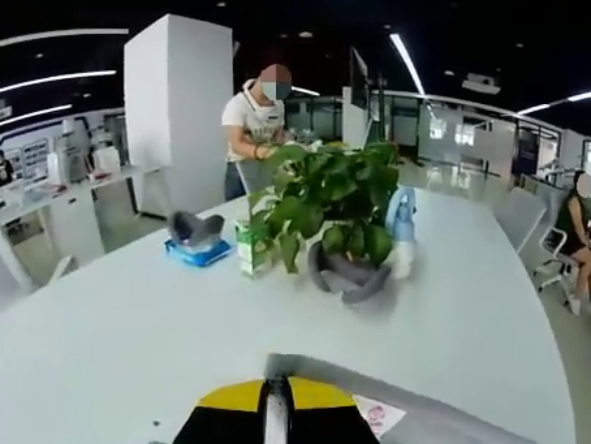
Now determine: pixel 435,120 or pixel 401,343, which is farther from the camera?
pixel 435,120

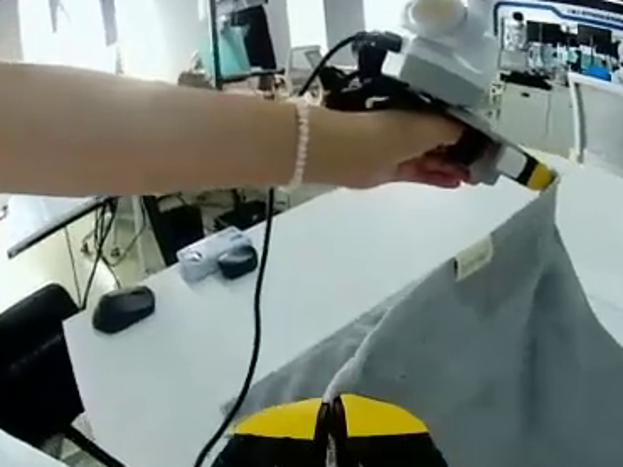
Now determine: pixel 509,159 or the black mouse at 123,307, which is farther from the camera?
the black mouse at 123,307

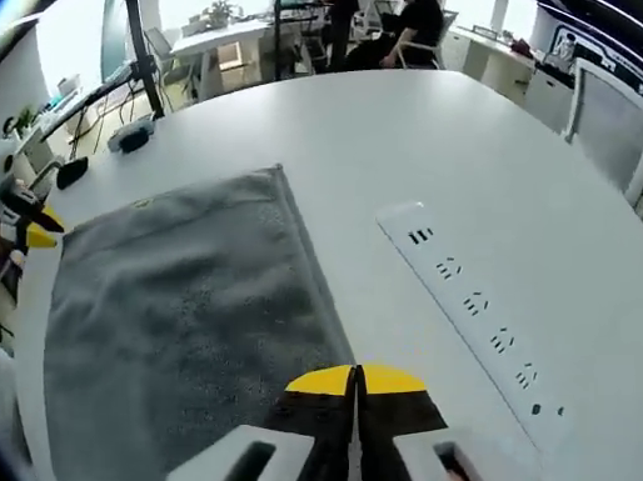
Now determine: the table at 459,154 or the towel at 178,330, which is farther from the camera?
the table

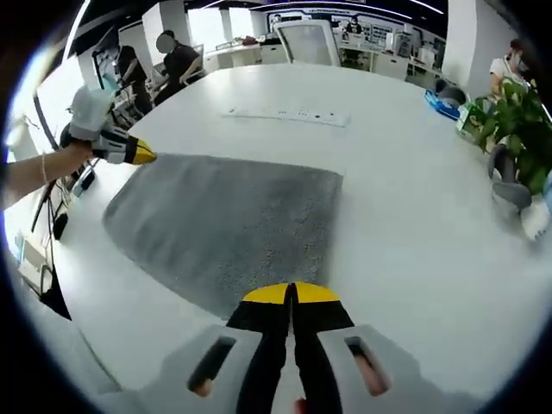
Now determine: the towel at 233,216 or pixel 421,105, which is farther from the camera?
pixel 421,105

